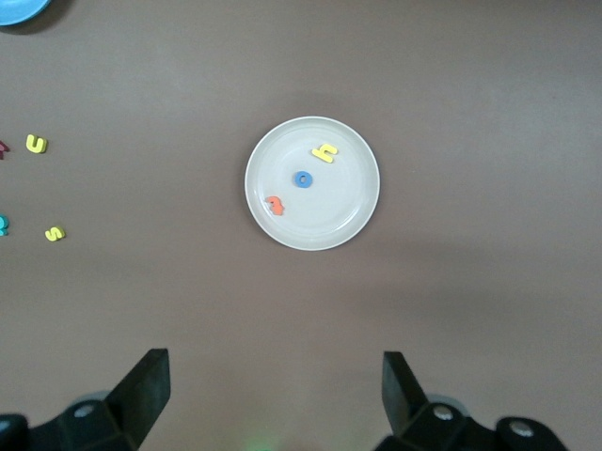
pixel x=170, y=74 camera depth ... 52.9 cm
lens-to-beige plate distance ... 55.6 cm
